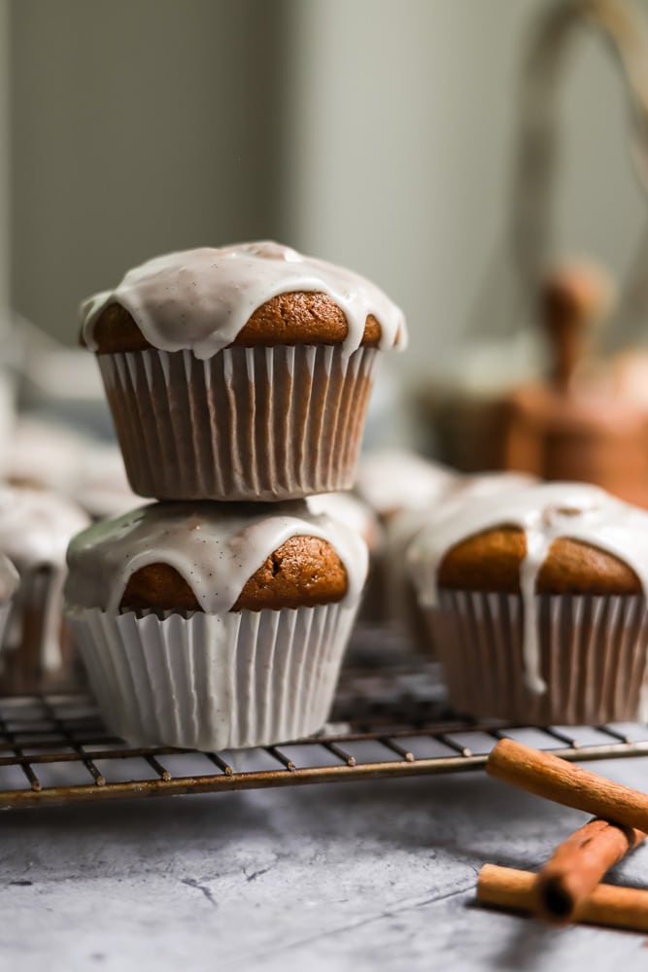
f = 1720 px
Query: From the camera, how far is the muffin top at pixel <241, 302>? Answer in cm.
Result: It's roughly 39.4 cm from the lens.
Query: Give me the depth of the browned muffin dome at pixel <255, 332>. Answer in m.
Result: Close to 0.398 m.
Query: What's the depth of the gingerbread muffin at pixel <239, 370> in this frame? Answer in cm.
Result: 40.7 cm from the camera.
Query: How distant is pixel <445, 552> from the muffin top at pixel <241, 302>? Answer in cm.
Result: Approximately 9.6 cm.
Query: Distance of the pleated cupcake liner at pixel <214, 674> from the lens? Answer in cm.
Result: Roughly 41.0 cm from the viewpoint.
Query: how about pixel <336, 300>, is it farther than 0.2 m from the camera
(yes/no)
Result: yes
